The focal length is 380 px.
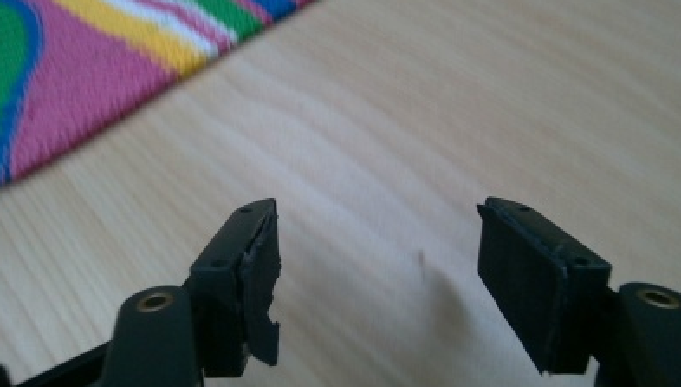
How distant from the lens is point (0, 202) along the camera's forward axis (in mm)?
135

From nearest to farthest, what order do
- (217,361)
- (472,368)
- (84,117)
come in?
(217,361)
(472,368)
(84,117)

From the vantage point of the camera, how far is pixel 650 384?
0.048 metres

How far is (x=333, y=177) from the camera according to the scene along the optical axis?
14.2 cm

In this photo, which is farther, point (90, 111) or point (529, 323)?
point (90, 111)

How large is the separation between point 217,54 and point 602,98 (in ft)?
0.557

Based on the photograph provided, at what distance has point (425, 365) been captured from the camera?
0.112m

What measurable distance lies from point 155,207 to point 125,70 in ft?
0.217

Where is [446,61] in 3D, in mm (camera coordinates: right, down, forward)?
(48, -60, 171)

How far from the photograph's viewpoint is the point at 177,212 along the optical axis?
0.135 metres

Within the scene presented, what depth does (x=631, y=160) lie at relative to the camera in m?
0.147

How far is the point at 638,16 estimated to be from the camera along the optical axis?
0.615 feet

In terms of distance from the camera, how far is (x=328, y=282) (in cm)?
12.4

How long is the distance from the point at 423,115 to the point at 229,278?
0.116m

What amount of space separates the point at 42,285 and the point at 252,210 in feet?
0.284

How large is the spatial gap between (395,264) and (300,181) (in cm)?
4.6

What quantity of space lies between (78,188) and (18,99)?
50 millimetres

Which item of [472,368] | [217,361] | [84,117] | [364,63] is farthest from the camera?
[364,63]

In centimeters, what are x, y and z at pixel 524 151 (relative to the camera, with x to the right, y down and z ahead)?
(7.3, -1.6, 14.8)

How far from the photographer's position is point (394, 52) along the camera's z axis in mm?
174

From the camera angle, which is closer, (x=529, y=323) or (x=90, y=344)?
(x=529, y=323)

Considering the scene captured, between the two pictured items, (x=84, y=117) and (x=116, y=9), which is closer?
(x=84, y=117)

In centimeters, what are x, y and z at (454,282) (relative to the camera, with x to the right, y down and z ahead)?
(3.8, 2.9, 12.4)
